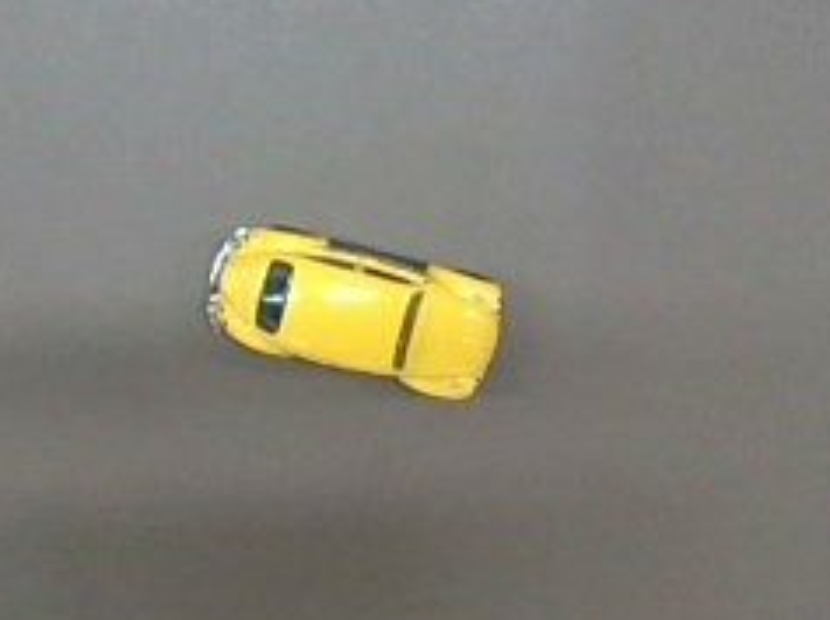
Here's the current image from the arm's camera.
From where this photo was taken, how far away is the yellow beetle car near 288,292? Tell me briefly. The depth of the yellow beetle car near 288,292 is 48.5 centimeters.
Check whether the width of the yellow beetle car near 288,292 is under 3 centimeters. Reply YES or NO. NO.
